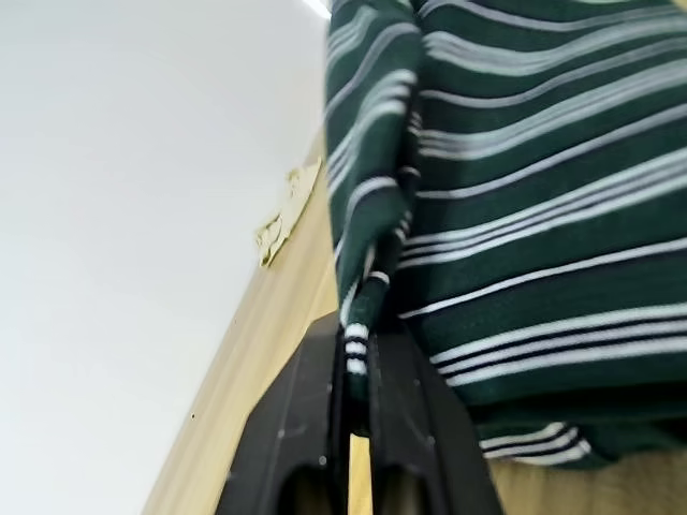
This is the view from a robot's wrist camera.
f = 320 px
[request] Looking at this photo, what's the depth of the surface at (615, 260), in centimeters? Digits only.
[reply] 7.2
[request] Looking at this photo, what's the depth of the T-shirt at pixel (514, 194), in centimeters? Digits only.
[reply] 9.4
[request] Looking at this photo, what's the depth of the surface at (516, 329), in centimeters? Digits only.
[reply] 7.9
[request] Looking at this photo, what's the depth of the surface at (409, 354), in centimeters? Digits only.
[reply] 6.8
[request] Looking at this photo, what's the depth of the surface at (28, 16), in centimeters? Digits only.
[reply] 50.0
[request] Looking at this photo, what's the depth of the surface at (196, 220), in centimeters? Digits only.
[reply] 61.5
